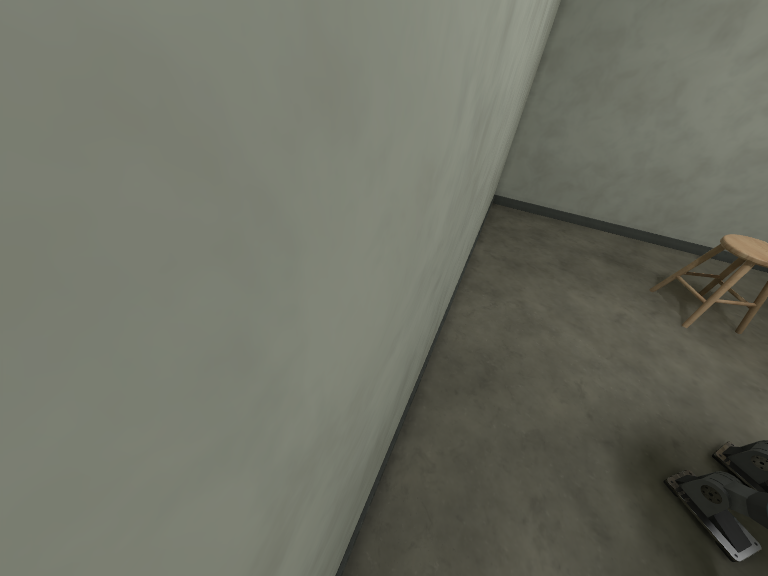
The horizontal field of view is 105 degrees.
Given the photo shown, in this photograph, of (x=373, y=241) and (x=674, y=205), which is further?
(x=674, y=205)

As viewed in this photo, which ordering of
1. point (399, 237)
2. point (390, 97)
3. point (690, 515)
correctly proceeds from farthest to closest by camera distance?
point (690, 515), point (399, 237), point (390, 97)

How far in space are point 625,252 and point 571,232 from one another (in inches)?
15.59

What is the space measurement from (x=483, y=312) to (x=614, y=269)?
46.49 inches

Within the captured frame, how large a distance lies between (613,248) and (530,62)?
5.877ft

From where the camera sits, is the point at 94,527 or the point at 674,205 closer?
the point at 94,527

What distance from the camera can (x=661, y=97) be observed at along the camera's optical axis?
191.2 centimetres

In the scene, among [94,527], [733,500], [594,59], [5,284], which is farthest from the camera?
[594,59]

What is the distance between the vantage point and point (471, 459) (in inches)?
41.56

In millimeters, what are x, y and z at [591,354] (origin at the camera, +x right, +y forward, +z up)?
(1036, 1467, -332)

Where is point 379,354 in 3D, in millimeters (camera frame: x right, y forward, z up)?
(-5, 333, -75)

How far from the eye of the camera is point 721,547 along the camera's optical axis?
2.995 ft

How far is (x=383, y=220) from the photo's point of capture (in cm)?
19.7

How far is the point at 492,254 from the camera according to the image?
2078 mm

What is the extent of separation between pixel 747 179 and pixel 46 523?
324.3cm

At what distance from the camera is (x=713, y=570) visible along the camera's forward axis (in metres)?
0.879

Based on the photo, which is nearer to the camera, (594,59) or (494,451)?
(494,451)

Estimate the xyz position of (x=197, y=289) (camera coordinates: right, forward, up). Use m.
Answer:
(-0.051, 0.080, 0.000)

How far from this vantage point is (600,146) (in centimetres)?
218.2

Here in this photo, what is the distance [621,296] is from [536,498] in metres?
1.453

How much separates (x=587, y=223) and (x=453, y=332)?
1.874 meters

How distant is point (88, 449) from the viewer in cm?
6.7

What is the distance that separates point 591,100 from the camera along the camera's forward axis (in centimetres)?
205.8
